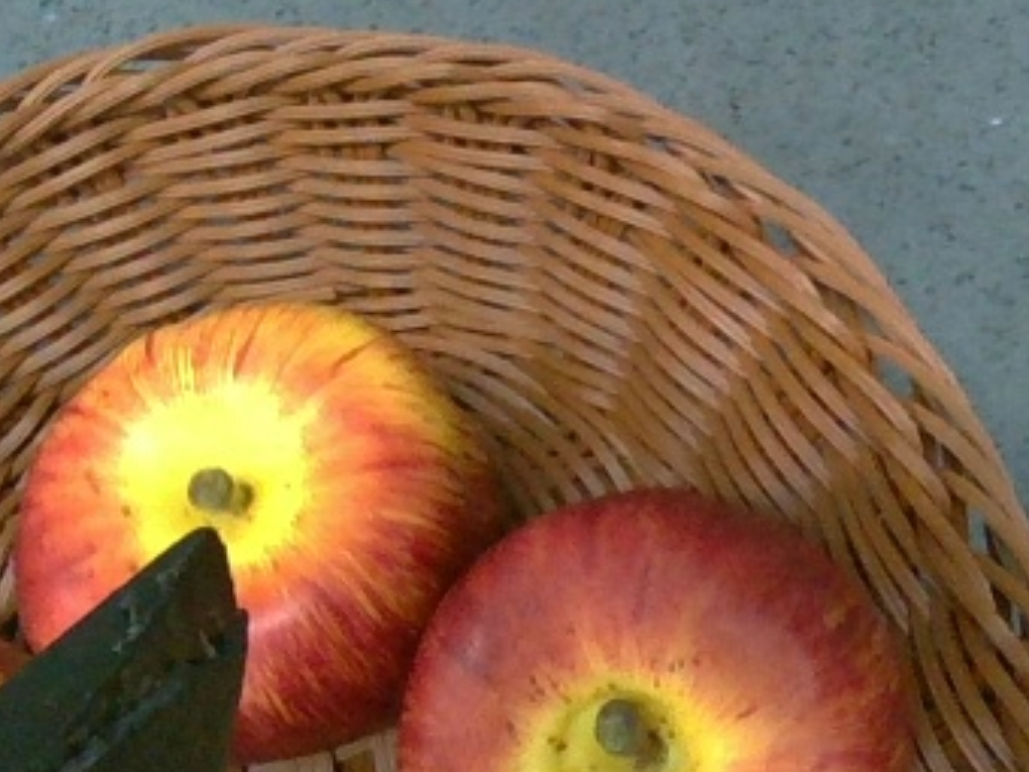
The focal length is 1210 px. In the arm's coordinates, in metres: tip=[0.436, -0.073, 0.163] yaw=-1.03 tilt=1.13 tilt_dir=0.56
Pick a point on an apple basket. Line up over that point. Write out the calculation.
Apple basket: pixel (643, 313)
Where the gripper would land: (684, 747)
Gap right in the image ~ -0.004 m
Gap up in the image ~ 0.086 m
Image right, in the arm's axes = (cos(yaw), sin(yaw)) = (cos(-1.03), sin(-1.03)) = (0.515, -0.857)
Image up, in the arm's axes = (-sin(yaw), cos(yaw)) = (0.857, 0.515)
Move = gap right * image right + gap up * image up = -0.004 * (0.515, -0.857) + 0.086 * (0.857, 0.515) = (0.072, 0.048) m
New position = tip + move = (0.436, -0.073) + (0.072, 0.048) = (0.508, -0.025) m
Distance to move = sqrt(0.072**2 + 0.048**2) = 0.087 m
Already lined up (within 0.02 m)? 0.087 >= 0.02, so no
